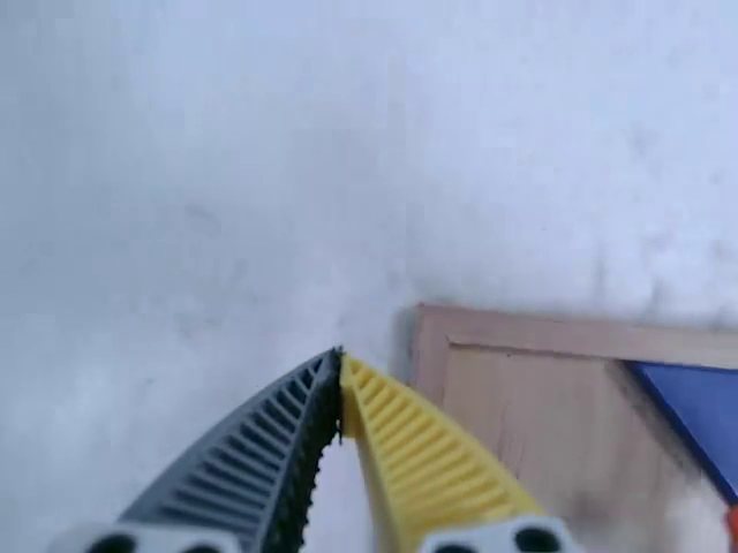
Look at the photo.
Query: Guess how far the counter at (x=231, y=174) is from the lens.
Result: Relative to the camera, the counter at (x=231, y=174) sits at a depth of 0.135 metres.
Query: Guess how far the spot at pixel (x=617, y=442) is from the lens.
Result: Relative to the camera, the spot at pixel (x=617, y=442) sits at a depth of 0.148 metres.
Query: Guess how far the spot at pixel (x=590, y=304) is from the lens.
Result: Relative to the camera, the spot at pixel (x=590, y=304) sits at a depth of 0.144 metres.
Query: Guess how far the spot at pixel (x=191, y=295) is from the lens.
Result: Relative to the camera, the spot at pixel (x=191, y=295) sits at a depth of 0.140 metres.
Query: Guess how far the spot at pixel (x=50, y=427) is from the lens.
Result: Relative to the camera, the spot at pixel (x=50, y=427) sits at a depth of 0.144 metres.
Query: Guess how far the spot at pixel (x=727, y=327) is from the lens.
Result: Relative to the camera, the spot at pixel (x=727, y=327) sits at a depth of 0.147 metres.
